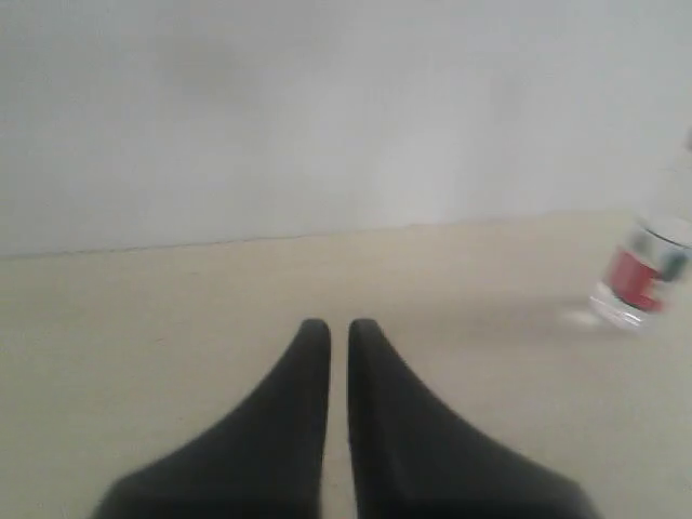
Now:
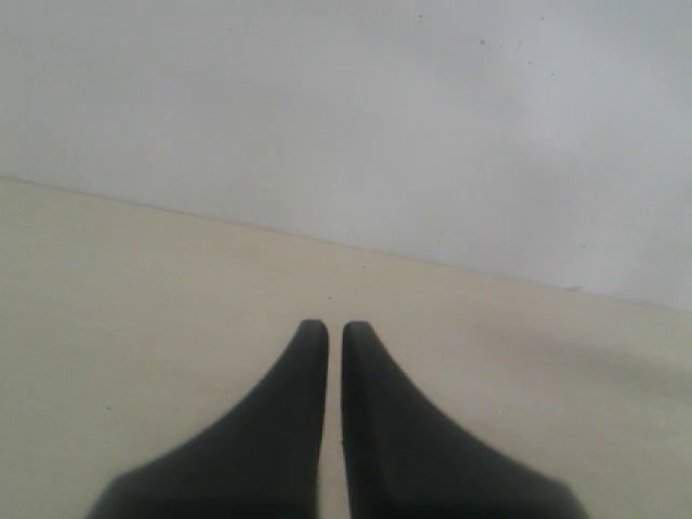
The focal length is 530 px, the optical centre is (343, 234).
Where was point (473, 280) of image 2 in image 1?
[329, 267]
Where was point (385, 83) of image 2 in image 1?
[182, 84]
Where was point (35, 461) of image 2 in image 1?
out of view
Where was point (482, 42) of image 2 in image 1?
[290, 22]
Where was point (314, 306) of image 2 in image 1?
[153, 371]
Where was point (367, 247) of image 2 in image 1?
[209, 253]
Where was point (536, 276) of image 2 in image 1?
[392, 241]
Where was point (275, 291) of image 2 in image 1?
[102, 363]
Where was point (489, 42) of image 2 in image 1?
[298, 21]
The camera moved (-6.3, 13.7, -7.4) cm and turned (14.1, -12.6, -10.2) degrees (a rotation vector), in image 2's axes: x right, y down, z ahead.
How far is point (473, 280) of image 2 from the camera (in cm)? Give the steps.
Same point in image 1: (329, 267)
Lens distortion: small
Without the rotation = (329, 267) rotated by (-14.1, 12.6, 10.2) degrees = (431, 412)
Parallax in y = 412 − 280 = 132 px
Pixels from centre = 412 − 234 = 178 px
Depth = (focal length × move down − pixels from centre × move ahead) ÷ parallax = (530 × 13.7 − 178 × (-7.4)) ÷ 132 = (7261 − (-1317.2)) ÷ 132 = 8578.2 ÷ 132 = 65.0 cm
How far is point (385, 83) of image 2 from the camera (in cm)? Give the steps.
Same point in image 1: (182, 84)
Lens distortion: small
Without the rotation = (182, 84) rotated by (-14.1, 12.6, 10.2) degrees = (322, 207)
Parallax in y = 207 − 83 = 124 px
Pixels from centre = 207 − 234 = -27 px
Depth = (focal length × move down − pixels from centre × move ahead) ÷ parallax = (530 × 13.7 − (-27) × (-7.4)) ÷ 124 = (7261 − 199.8) ÷ 124 = 7061.2 ÷ 124 = 56.9 cm
